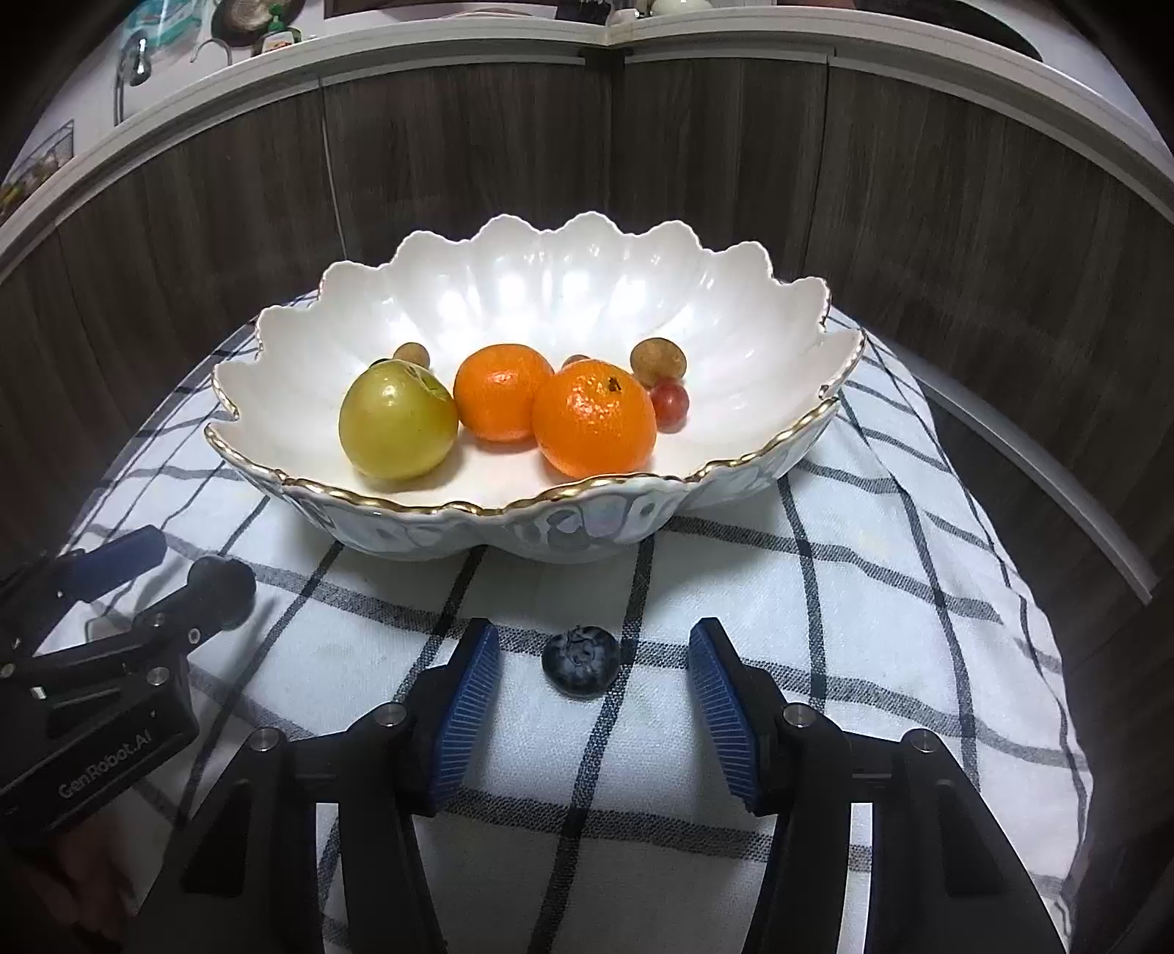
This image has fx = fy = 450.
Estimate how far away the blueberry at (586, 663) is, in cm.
12.4
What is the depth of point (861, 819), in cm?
8.7
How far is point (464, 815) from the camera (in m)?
0.096
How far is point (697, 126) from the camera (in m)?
0.436
